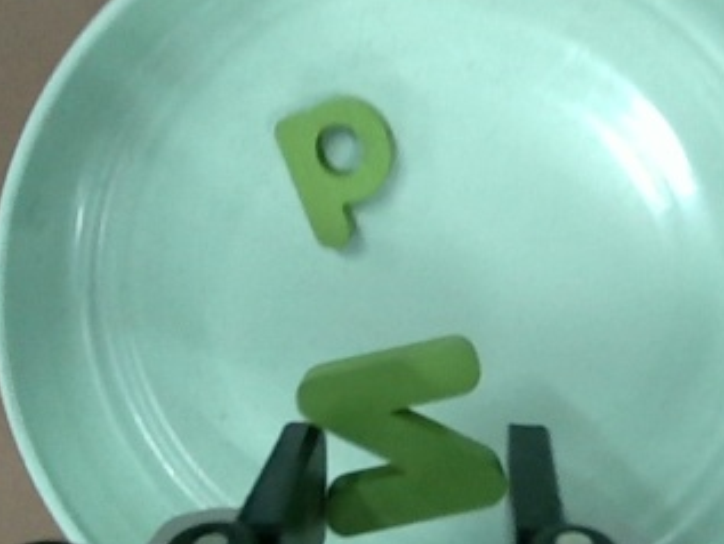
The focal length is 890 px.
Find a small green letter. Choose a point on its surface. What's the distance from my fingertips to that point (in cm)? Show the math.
Where the fingertips would meet: at (415, 502), depth ≈ 16.4 cm
Small green letter: at (330, 190), depth ≈ 20.0 cm
Forward = object depth - fingertip depth = 20.0 - 16.4 = 3.6 cm
Right of the fingertips ≈ -2.1 cm
Down from the fingertips ≈ -5.7 cm
Distance = sqrt(forward^2 + right^2 + down^2) = sqrt(3.6^2 + (-2.1)^2 + (-5.7)^2) = 7.1 cm
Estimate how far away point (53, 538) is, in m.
0.23
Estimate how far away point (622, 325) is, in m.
0.21
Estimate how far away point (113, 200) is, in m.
0.20
